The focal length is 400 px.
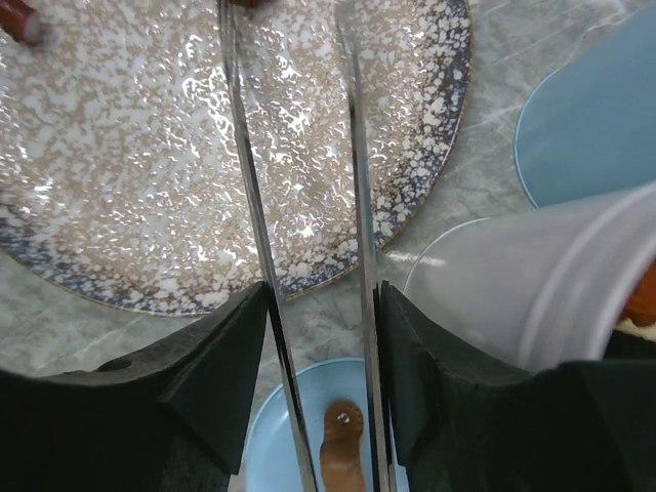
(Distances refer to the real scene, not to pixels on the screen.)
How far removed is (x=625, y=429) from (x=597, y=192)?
0.17m

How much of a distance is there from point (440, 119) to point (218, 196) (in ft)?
0.40

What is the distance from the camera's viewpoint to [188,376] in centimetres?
7.3

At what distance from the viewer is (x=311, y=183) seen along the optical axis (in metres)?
0.21

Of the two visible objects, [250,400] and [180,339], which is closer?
[180,339]

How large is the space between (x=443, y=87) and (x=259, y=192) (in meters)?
0.11

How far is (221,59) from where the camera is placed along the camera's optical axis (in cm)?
21.3

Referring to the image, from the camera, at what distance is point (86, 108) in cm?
20.9

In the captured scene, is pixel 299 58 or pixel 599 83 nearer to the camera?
pixel 599 83

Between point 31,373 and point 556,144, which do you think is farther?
point 31,373

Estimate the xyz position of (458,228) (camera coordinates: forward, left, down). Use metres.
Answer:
(0.220, -0.067, -0.009)

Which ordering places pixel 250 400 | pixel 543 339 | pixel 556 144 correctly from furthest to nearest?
pixel 556 144 > pixel 250 400 > pixel 543 339

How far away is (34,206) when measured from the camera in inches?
7.99

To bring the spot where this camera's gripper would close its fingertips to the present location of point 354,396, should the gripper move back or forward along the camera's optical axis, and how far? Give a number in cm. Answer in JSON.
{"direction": "forward", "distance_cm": 5.1}

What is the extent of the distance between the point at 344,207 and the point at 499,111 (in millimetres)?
105

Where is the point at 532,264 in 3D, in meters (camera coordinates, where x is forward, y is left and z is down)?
(0.108, -0.053, 0.006)

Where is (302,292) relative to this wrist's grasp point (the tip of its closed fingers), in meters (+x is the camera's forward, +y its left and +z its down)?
(0.047, 0.011, 0.005)

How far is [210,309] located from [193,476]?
0.12 metres

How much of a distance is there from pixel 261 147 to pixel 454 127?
0.10 m

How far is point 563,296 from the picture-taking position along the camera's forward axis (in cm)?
8.5

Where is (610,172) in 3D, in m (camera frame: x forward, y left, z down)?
(0.160, -0.111, -0.029)

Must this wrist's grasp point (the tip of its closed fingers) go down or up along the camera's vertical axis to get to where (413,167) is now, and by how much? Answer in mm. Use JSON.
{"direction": "up", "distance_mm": 58}

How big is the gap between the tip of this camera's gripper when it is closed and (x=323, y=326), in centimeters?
7.6

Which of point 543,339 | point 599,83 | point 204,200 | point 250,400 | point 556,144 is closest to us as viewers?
point 543,339

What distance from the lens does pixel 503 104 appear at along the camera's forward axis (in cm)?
22.7

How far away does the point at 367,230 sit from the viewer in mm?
203

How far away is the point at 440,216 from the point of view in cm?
22.4
